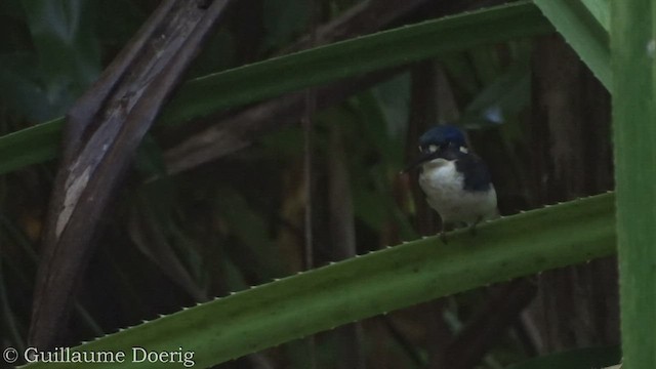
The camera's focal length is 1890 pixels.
Query: Quick one: is the blue plumage bird seen at x=454, y=178 under 0.08 meters wide? (Y/N)
Result: Y.
Query: Depth to the blue plumage bird seen at x=454, y=178, please. Reply in plain English.
Result: Somewhere near 1.35 meters.
